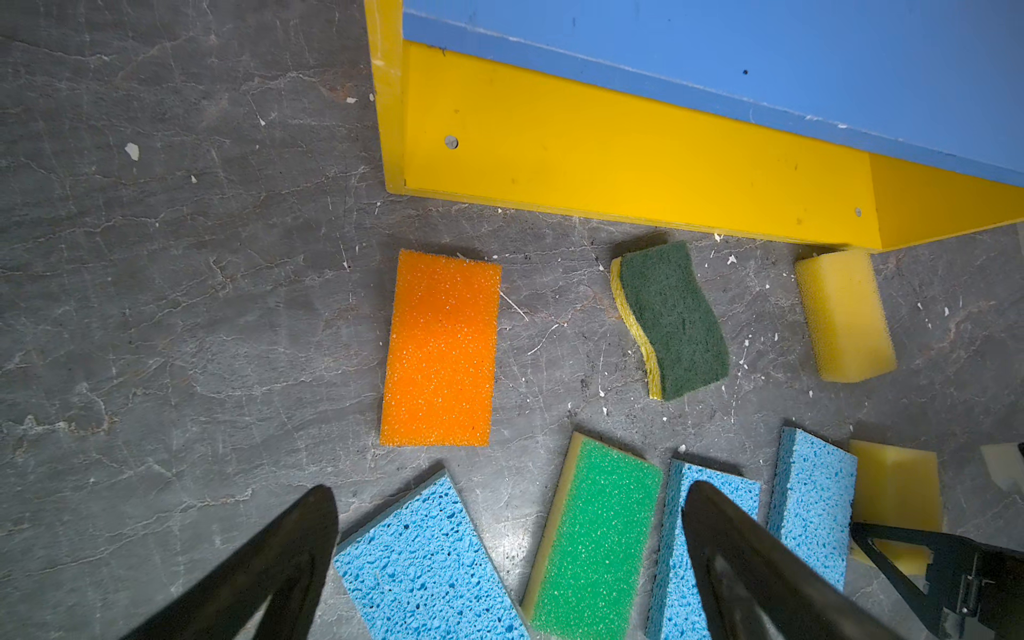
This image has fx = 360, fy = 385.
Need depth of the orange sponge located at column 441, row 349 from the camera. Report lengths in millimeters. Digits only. 230
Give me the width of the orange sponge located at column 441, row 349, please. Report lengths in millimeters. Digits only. 68
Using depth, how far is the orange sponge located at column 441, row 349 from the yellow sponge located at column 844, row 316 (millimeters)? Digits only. 364
